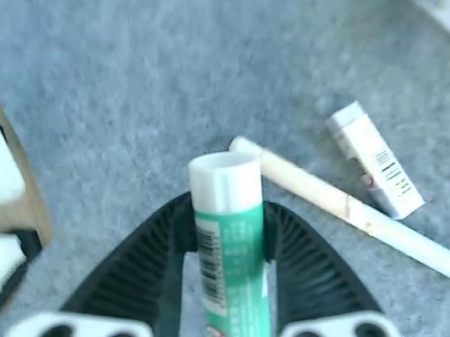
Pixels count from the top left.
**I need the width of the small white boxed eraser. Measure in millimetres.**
17

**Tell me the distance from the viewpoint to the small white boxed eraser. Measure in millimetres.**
183

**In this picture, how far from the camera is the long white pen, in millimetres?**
183

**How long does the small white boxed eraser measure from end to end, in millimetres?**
59

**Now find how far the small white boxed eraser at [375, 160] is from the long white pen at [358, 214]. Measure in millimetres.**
27

